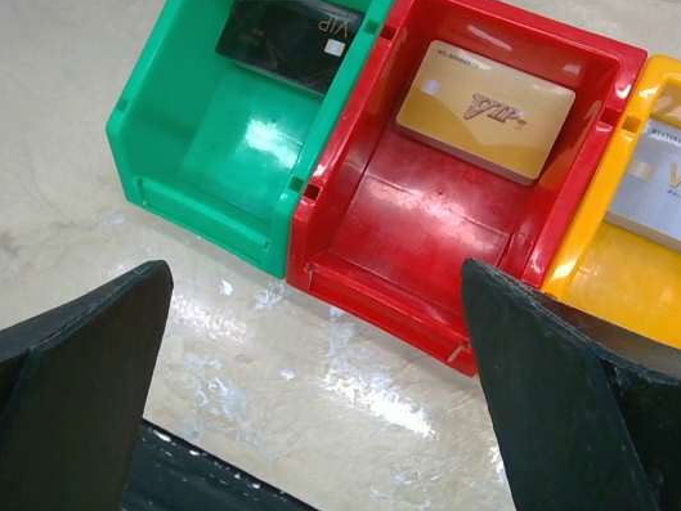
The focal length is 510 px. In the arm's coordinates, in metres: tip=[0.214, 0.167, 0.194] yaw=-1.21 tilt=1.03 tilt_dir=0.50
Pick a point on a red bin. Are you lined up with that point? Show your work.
Red bin: at (391, 215)
Going straight down, the gripper lands at: (379, 276)
Offset right in the image ≈ 0.008 m
Offset up in the image ≈ 0.039 m
Image right, in the arm's axes = (cos(yaw), sin(yaw)) = (cos(-1.21), sin(-1.21)) = (0.353, -0.936)
Image up, in the arm's axes = (-sin(yaw), cos(yaw)) = (0.936, 0.353)
Move = offset right · image right + offset up · image up = 0.008 · (0.353, -0.936) + 0.039 · (0.936, 0.353) = (0.039, 0.006) m
Target = tip + move = (0.214, 0.167) + (0.039, 0.006) = (0.253, 0.173) m
Distance to move = √(0.039² + 0.006²) = 0.039 m
Lined up (within 0.02 m)? 0.039 ≥ 0.02, so no
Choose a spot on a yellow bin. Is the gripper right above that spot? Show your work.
Yellow bin: at (621, 277)
Going straight down, the gripper lands at: (379, 276)
Offset right in the image ≈ 0.141 m
Offset up in the image ≈ -0.001 m
Image right, in the arm's axes = (cos(yaw), sin(yaw)) = (cos(-1.21), sin(-1.21)) = (0.353, -0.936)
Image up, in the arm's axes = (-sin(yaw), cos(yaw)) = (0.936, 0.353)
Move = offset right · image right + offset up · image up = 0.141 · (0.353, -0.936) + (-0.001) · (0.936, 0.353) = (0.049, -0.132) m
Target = tip + move = (0.214, 0.167) + (0.049, -0.132) = (0.263, 0.035) m
Distance to move = √(0.049² + (-0.132)²) = 0.141 m
Lined up (within 0.02 m)? 0.141 ≥ 0.02, so no
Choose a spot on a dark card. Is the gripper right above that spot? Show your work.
Dark card: at (283, 32)
Going straight down, the gripper lands at: (379, 276)
Offset right in the image ≈ -0.053 m
Offset up in the image ≈ 0.151 m
Image right, in the arm's axes = (cos(yaw), sin(yaw)) = (cos(-1.21), sin(-1.21)) = (0.353, -0.936)
Image up, in the arm's axes = (-sin(yaw), cos(yaw)) = (0.936, 0.353)
Move = offset right · image right + offset up · image up = -0.053 · (0.353, -0.936) + 0.151 · (0.936, 0.353) = (0.123, 0.103) m
Target = tip + move = (0.214, 0.167) + (0.123, 0.103) = (0.337, 0.270) m
Distance to move = √(0.123² + 0.103²) = 0.160 m
Lined up (within 0.02 m)? 0.160 ≥ 0.02, so no
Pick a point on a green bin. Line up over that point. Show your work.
Green bin: at (218, 142)
Going straight down, the gripper lands at: (379, 276)
Offset right in the image ≈ -0.110 m
Offset up in the image ≈ 0.093 m
Image right, in the arm's axes = (cos(yaw), sin(yaw)) = (cos(-1.21), sin(-1.21)) = (0.353, -0.936)
Image up, in the arm's axes = (-sin(yaw), cos(yaw)) = (0.936, 0.353)
Move = offset right · image right + offset up · image up = -0.110 · (0.353, -0.936) + 0.093 · (0.936, 0.353) = (0.048, 0.136) m
Target = tip + move = (0.214, 0.167) + (0.048, 0.136) = (0.262, 0.303) m
Distance to move = √(0.048² + 0.136²) = 0.144 m
Already lined up (within 0.02 m)? 0.144 ≥ 0.02, so no
